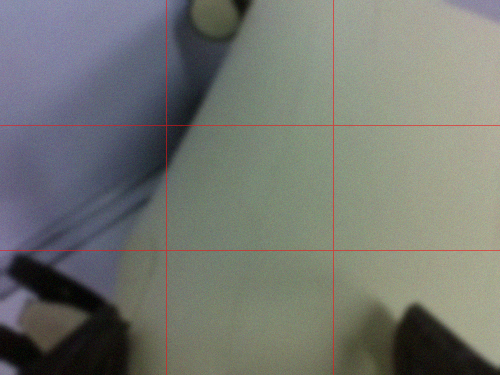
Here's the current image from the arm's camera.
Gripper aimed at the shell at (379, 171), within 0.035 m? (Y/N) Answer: N
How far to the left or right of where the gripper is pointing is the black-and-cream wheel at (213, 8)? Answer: left 0.043 m
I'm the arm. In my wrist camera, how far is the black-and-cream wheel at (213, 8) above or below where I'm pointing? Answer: up 0.070 m
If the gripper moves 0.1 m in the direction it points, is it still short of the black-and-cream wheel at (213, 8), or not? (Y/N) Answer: Y
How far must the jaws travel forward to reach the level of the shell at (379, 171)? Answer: 0.059 m
